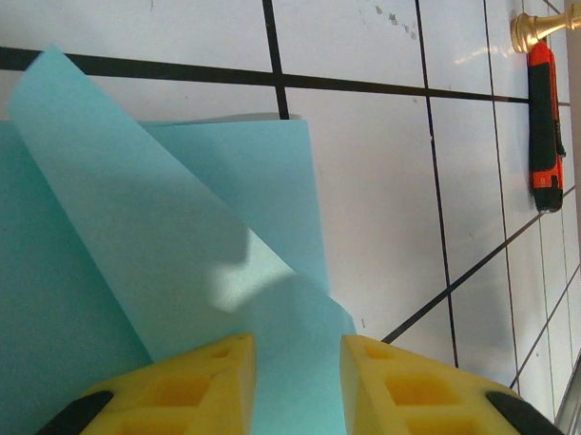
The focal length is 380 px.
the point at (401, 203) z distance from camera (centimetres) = 16.2
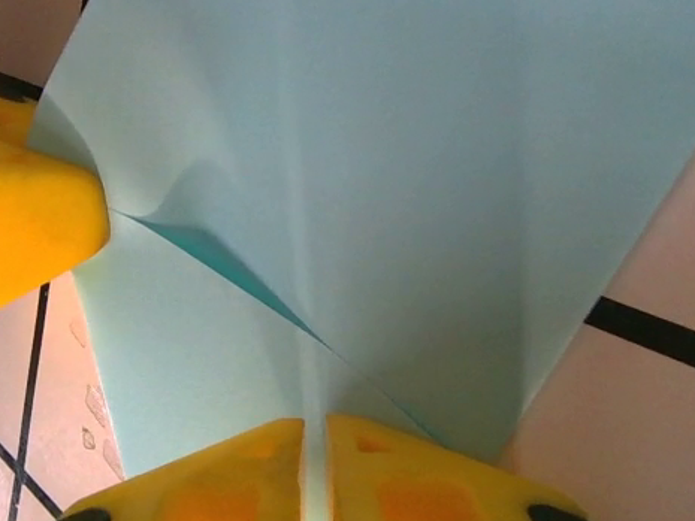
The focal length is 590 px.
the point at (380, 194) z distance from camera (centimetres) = 8.9
